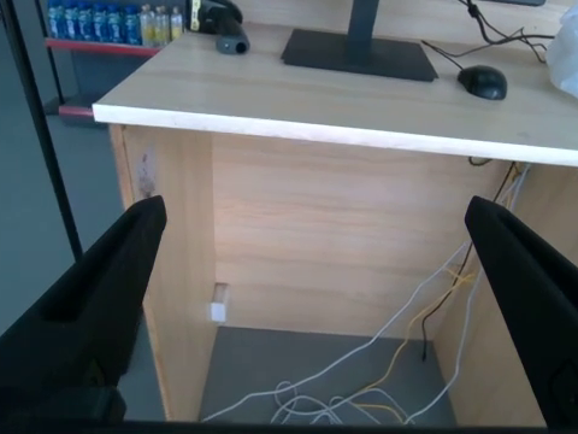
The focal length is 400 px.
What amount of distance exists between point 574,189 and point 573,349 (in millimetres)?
833

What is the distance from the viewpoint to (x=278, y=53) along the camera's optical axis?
59.4cm

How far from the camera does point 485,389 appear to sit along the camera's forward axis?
1001 mm

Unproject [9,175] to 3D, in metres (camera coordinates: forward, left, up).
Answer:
(1.677, 1.199, 0.178)

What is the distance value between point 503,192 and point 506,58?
0.35 m

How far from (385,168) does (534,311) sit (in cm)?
85.5

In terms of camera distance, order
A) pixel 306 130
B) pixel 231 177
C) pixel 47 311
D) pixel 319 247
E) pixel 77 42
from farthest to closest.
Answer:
pixel 77 42, pixel 319 247, pixel 231 177, pixel 306 130, pixel 47 311

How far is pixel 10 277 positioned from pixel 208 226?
884mm

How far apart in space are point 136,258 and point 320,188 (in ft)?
2.82

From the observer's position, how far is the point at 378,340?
1266mm

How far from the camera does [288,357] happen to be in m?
1.22

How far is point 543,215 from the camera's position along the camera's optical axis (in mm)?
825

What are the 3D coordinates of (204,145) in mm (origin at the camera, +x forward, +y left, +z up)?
(798, 171, 144)

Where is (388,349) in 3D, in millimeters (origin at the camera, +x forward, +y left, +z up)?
(1251, -320, -426)

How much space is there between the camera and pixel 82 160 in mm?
1784

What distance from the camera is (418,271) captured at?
1.12m

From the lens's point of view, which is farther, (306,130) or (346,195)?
(346,195)

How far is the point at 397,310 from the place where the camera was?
122.6cm

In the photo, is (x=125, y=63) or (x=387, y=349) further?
(x=125, y=63)

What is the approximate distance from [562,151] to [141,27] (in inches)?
60.63

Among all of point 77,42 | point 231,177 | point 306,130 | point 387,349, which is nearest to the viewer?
point 306,130

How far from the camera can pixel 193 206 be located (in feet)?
2.51

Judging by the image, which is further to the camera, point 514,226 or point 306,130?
point 306,130
